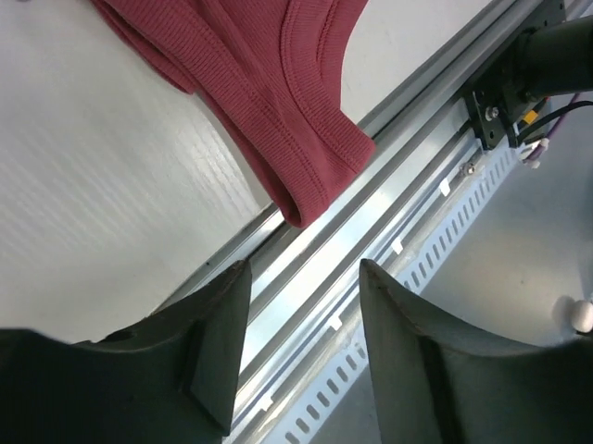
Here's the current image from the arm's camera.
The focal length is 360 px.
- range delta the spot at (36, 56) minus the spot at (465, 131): -184 mm
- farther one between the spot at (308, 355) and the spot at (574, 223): the spot at (574, 223)
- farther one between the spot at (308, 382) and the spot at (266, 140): the spot at (308, 382)
